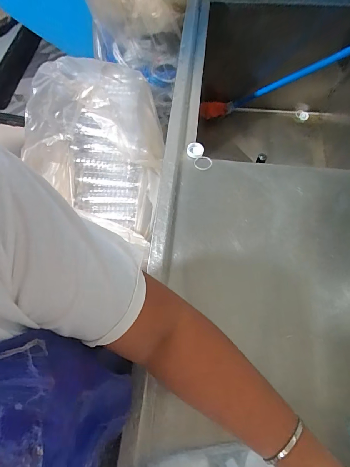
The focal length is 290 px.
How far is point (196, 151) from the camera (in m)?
0.56
